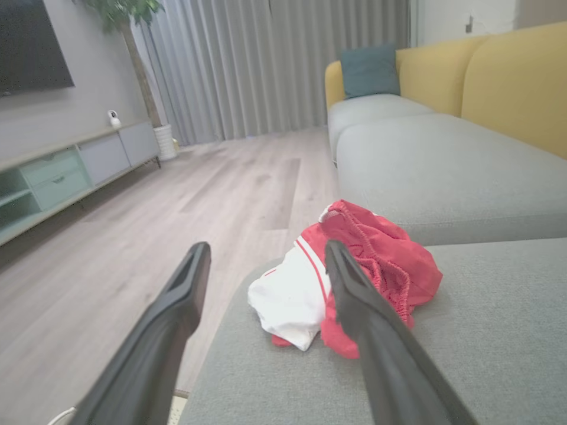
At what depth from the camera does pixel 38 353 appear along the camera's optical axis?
0.856 m

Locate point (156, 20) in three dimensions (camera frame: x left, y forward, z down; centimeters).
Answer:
(150.6, 335.3, -227.6)

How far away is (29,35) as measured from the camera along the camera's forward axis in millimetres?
1875

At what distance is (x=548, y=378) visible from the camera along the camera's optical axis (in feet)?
0.825

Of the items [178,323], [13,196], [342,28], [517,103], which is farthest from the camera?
[342,28]

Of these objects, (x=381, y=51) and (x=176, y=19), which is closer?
(x=381, y=51)

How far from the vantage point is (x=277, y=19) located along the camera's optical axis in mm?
3254

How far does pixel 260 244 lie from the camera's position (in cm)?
128.4

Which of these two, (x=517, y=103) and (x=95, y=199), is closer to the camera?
(x=517, y=103)

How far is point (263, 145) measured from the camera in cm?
314.3

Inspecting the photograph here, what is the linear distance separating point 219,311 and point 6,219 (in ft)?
5.365

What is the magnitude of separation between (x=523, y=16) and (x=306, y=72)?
2311mm

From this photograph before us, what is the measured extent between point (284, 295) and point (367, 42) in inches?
142.93

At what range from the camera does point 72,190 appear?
6.126ft

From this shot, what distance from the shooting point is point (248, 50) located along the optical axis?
340.5cm

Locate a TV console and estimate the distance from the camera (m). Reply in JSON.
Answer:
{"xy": [6, 189], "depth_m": 1.571}

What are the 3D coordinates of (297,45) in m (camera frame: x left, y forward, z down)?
(-0.159, 3.340, -1.900)

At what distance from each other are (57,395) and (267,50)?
3.609 m
